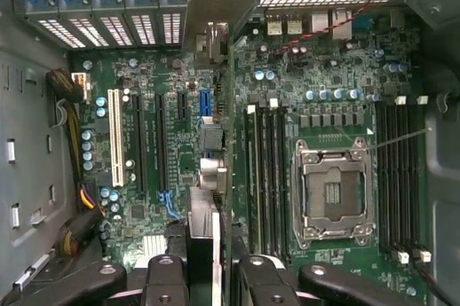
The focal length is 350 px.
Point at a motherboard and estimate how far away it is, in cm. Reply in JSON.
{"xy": [328, 173], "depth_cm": 32.3}
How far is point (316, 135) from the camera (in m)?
0.324
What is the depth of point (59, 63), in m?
0.292
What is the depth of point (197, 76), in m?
0.321
